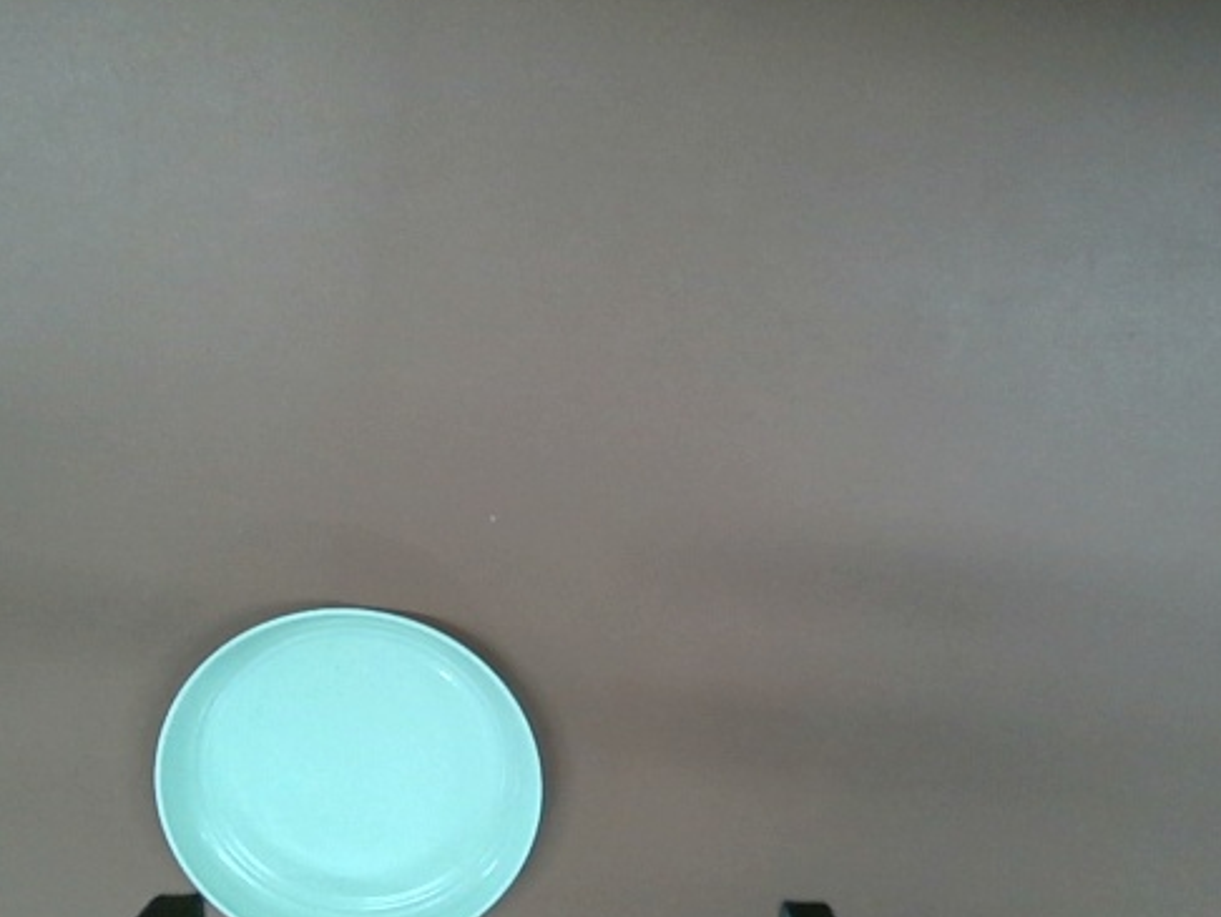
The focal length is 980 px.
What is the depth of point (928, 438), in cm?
48.4
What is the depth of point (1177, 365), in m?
0.478
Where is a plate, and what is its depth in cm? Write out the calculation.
Location: (350, 785)
Opposite edges: (157, 782), (538, 782)
Size in the image = 538 - 157 = 381 px
Physical size ≈ 19.7 cm
Distance from the camera = focal length * physical size / size in the image = 980 * 19.7 / 381 = 50.7 cm
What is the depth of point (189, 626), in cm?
50.3
